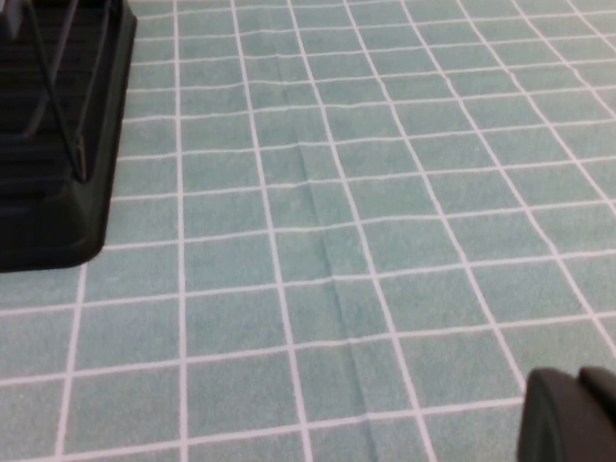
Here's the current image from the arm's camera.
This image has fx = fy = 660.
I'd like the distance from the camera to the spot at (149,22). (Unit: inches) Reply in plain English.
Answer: Along the camera's viewing axis, the spot at (149,22) is 22.0 inches out.
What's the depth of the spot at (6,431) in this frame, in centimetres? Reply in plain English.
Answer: The distance from the camera to the spot at (6,431) is 28.7 centimetres.
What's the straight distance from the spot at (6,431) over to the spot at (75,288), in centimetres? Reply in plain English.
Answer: The segment joining the spot at (6,431) and the spot at (75,288) has a length of 8.1 centimetres.
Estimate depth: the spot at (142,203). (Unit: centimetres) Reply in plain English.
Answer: The depth of the spot at (142,203) is 39.2 centimetres.
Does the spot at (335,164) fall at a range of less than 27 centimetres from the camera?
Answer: no
